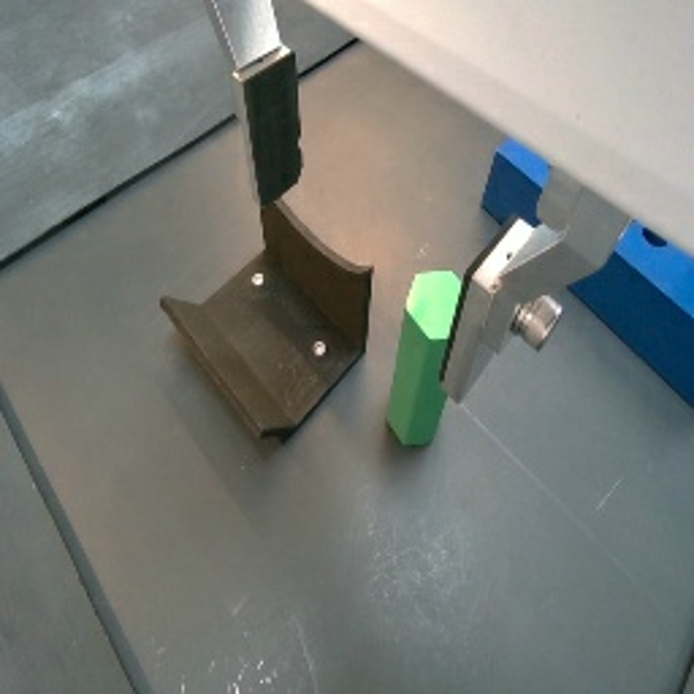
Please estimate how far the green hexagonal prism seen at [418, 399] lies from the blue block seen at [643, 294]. 20.0 centimetres.
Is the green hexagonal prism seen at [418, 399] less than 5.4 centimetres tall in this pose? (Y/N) N.
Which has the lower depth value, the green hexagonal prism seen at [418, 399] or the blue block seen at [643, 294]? The green hexagonal prism.
